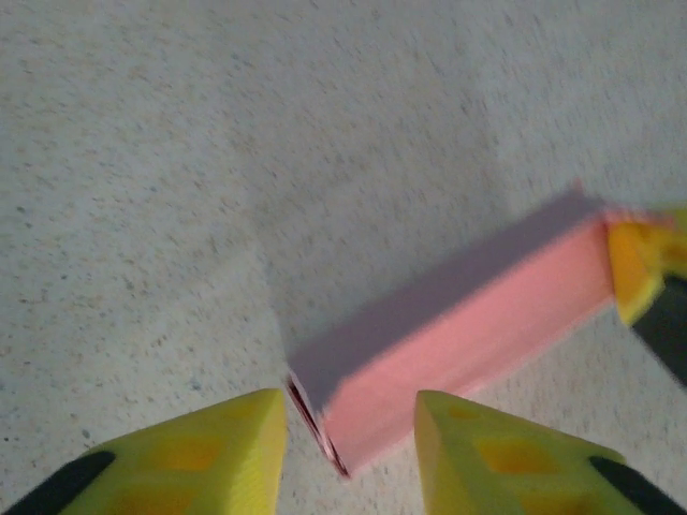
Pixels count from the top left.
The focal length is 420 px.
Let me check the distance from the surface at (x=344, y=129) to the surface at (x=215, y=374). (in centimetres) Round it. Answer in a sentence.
distance from the surface at (x=344, y=129) to the surface at (x=215, y=374) is roughly 18 cm
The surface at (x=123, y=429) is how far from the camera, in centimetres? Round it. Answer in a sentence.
Seen from the camera, the surface at (x=123, y=429) lies at a depth of 24 cm.
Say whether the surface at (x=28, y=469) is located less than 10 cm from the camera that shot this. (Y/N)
N.
